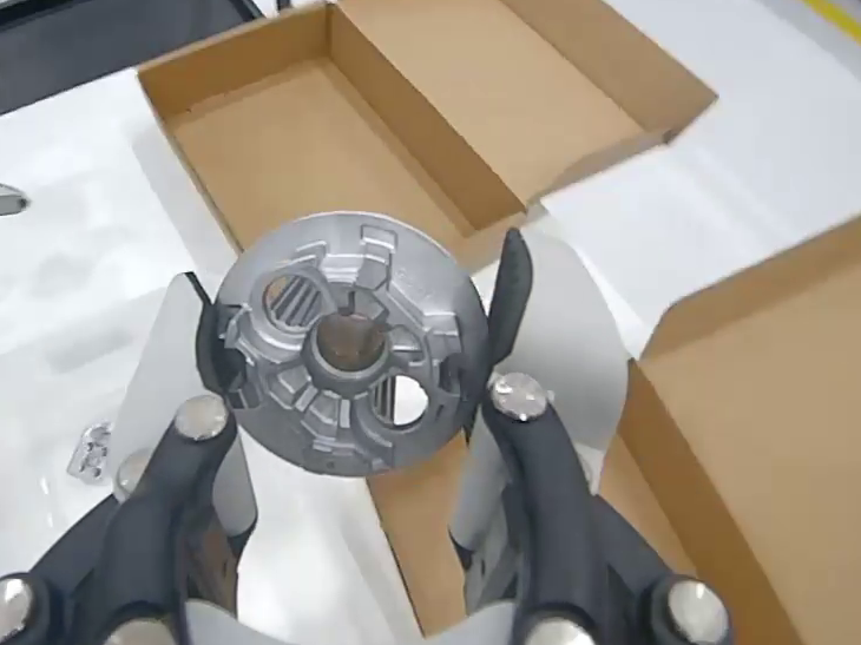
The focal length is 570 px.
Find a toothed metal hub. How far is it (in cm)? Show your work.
Position in the image: (354, 324)
Opposite edges: (352, 214), (352, 475)
Size in the image = 475 - 214 = 261 px
True size ≈ 5.3 cm
Depth = focal length · true size / size in the image = 570 · 5.3 / 261 = 11.6 cm
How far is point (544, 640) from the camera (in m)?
0.056
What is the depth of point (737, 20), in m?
1.455
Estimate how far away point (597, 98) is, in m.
0.572
